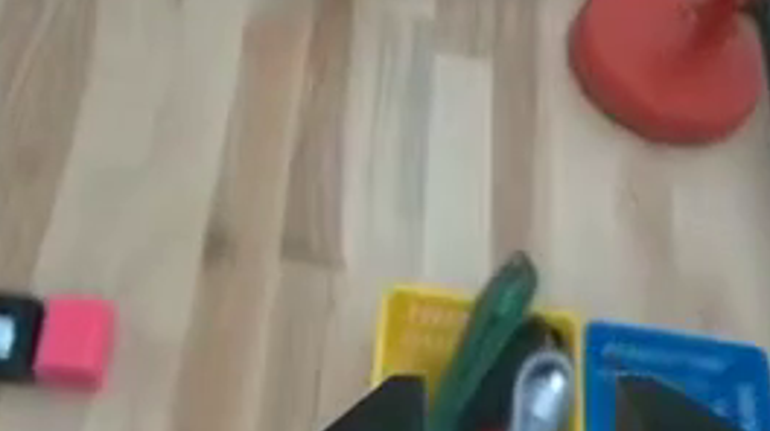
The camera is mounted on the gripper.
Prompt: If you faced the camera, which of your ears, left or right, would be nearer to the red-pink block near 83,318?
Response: right

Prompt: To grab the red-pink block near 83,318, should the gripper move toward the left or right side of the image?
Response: left

